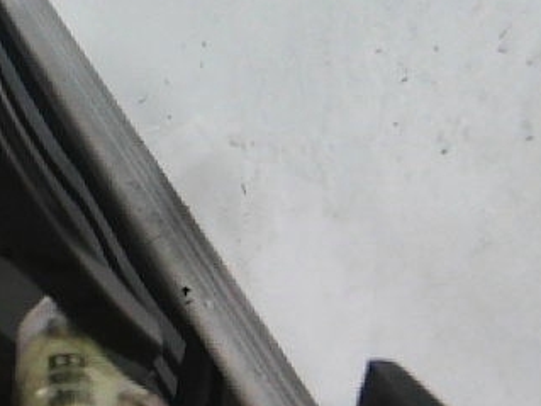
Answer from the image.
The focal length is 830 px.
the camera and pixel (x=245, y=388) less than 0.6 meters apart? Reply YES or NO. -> YES.
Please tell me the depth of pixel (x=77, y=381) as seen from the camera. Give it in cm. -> 11.9 centimeters.
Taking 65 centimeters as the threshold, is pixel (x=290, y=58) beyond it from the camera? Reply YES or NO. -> NO.
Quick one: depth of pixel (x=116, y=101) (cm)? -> 31.1 centimeters.
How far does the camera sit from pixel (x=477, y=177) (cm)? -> 23.3 centimeters.
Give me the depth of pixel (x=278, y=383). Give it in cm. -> 24.9 centimeters.
